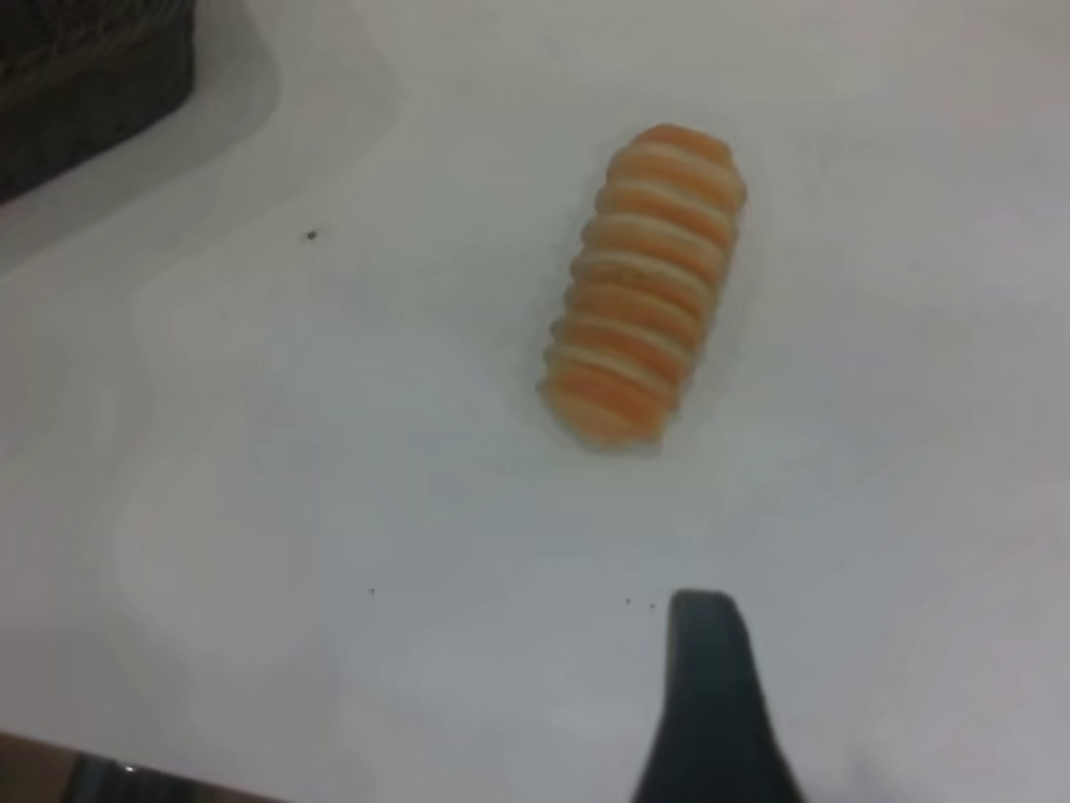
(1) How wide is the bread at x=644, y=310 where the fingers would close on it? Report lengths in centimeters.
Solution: 6.3 centimeters.
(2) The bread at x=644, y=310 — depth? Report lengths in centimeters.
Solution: 41.2 centimeters.
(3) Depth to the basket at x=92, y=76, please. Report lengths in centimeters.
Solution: 46.5 centimeters.
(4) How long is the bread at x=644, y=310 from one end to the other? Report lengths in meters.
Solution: 0.146 meters.
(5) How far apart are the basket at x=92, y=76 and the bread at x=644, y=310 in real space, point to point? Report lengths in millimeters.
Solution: 274 millimeters.
